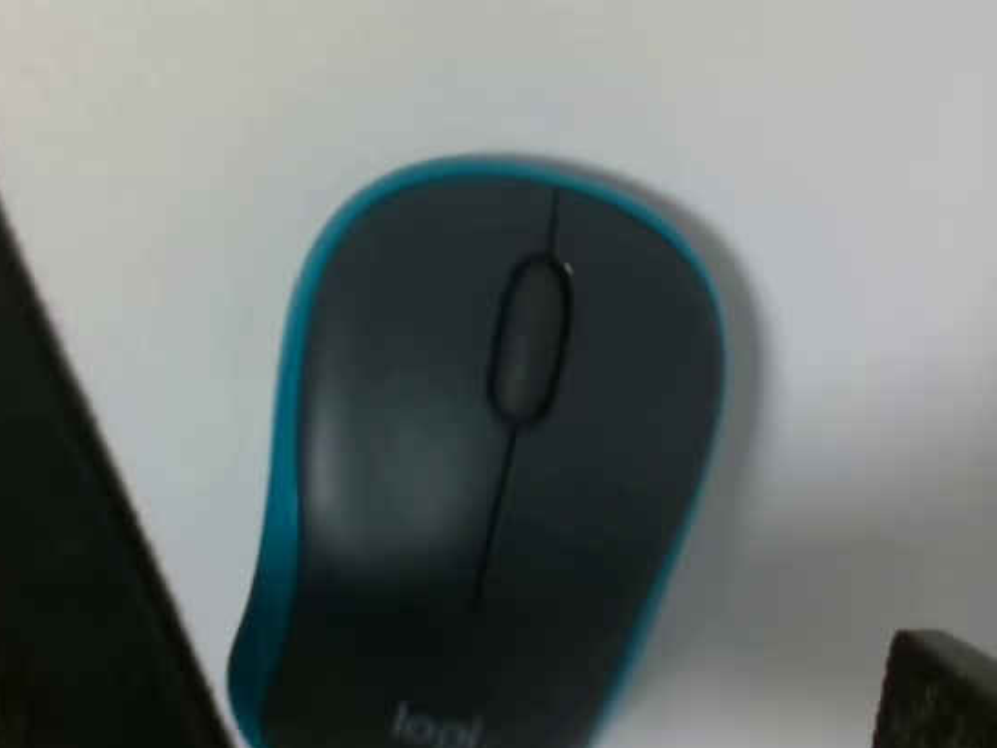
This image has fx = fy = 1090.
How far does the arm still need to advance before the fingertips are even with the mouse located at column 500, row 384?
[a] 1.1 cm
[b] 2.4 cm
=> b
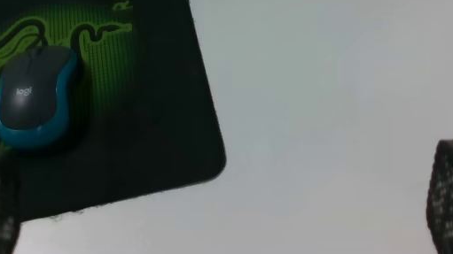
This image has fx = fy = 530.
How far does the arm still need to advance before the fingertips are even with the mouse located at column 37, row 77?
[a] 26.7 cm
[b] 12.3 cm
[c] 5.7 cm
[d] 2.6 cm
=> a
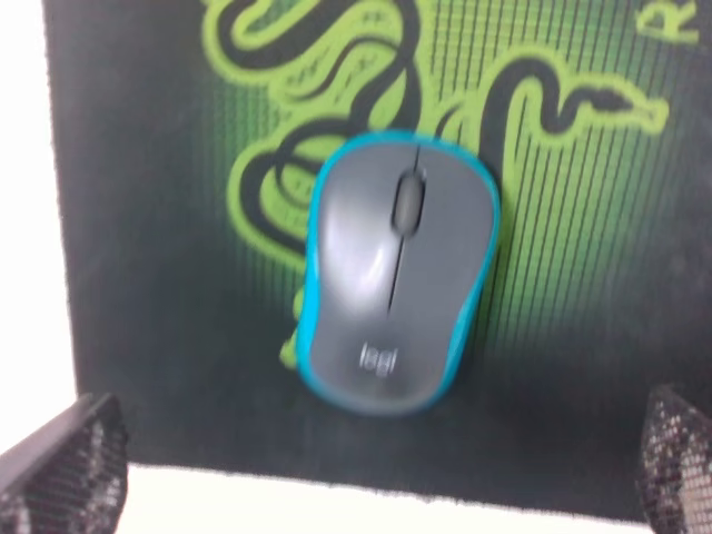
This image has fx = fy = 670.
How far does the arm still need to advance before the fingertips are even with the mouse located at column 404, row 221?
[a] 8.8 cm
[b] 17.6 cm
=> a
